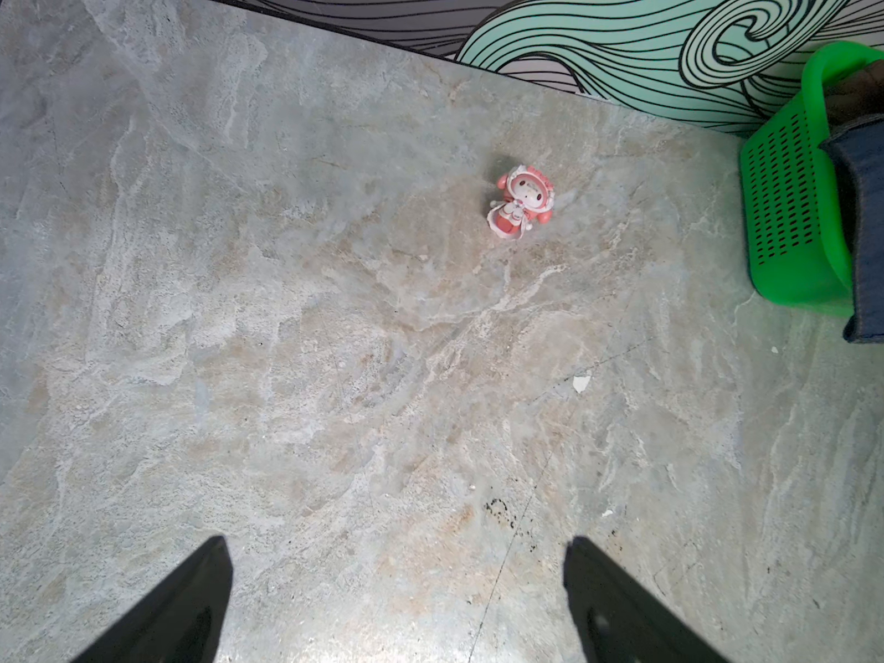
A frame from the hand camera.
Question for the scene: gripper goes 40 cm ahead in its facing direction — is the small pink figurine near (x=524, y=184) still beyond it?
Nope
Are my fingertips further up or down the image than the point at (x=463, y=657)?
Up
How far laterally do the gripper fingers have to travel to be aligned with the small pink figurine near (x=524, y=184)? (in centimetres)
Right 12.3 cm
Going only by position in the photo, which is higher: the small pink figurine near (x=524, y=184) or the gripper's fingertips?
The small pink figurine near (x=524, y=184)
